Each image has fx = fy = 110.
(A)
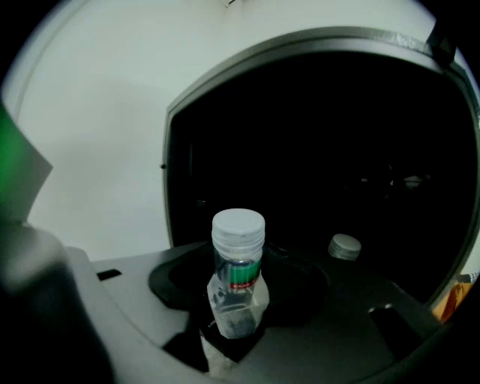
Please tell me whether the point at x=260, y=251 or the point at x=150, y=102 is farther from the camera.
point at x=150, y=102
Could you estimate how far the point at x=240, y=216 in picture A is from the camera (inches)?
3.4
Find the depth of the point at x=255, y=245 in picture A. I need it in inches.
2.9
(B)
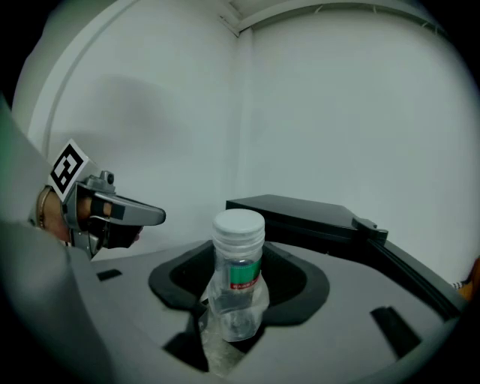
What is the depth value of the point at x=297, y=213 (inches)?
9.9
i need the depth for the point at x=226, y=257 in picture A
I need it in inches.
2.9
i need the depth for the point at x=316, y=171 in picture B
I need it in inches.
18.5
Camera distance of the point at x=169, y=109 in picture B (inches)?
17.1
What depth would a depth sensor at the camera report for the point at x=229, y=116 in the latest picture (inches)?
28.3
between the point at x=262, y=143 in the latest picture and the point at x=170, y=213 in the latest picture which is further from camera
point at x=262, y=143 in the latest picture
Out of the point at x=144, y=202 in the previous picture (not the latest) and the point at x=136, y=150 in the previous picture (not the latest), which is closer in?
point at x=136, y=150 in the previous picture (not the latest)
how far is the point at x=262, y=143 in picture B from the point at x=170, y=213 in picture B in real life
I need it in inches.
25.2
